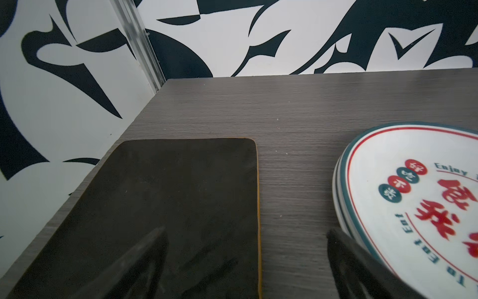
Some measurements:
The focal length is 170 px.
Would the dark rounded-square plate seen at [168, 202] remain out ahead of the end effector after it moves 2 in forward? Reply YES or NO.
Answer: YES
Could you work out how far sideways the hand needs to shift to line up with the dark rounded-square plate seen at [168, 202]? Answer in a sentence.
Answer: I need to move sideways to line up with the dark rounded-square plate seen at [168, 202], and the move is 3.3 in to the left.
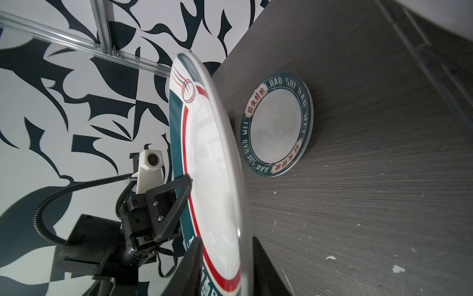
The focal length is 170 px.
Would the teal-lettered plate seen at [276, 123] remain out ahead of the end effector after it moves 4.8 in forward? Reply YES or NO.
Answer: YES
Could you work out how far sideways the hand needs to shift to line up with the teal-lettered plate seen at [276, 123]? Answer in a sentence.
Answer: I need to move sideways to line up with the teal-lettered plate seen at [276, 123], and the move is 4.4 in to the right.
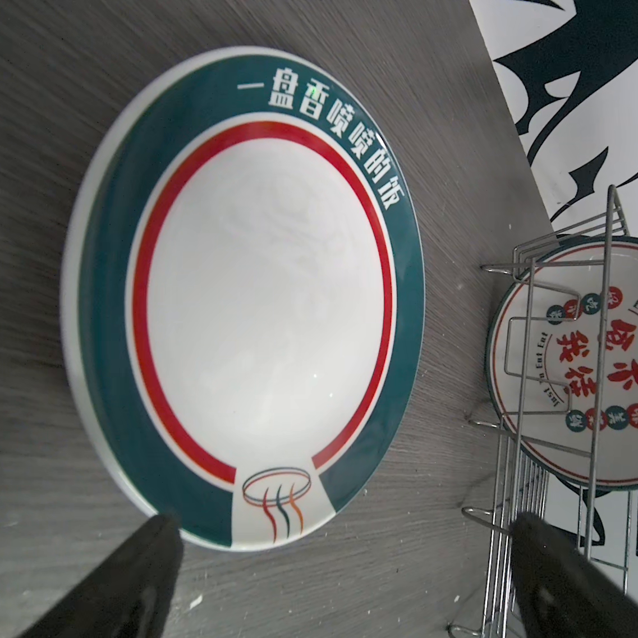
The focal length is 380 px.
Would the round white plate seen at [255, 303] remain out ahead of the end effector after it moves 2 in forward? Reply YES or NO.
Answer: YES
Could you work out how far sideways the hand needs to shift to line up with the round white plate seen at [255, 303]? Answer in a sentence.
Answer: I need to move sideways to line up with the round white plate seen at [255, 303], and the move is 1.5 in to the left.
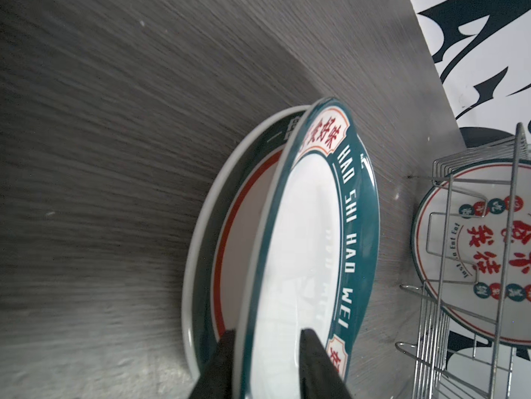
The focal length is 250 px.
Would the dark plate seen at [365, 212] remain out ahead of the end effector after it moves 3 in forward? Reply YES or NO.
Answer: YES
Could you work out how far sideways the hand needs to shift to line up with the dark plate seen at [365, 212]? Answer in a sentence.
Answer: I need to move sideways to line up with the dark plate seen at [365, 212], and the move is 3.5 in to the right.
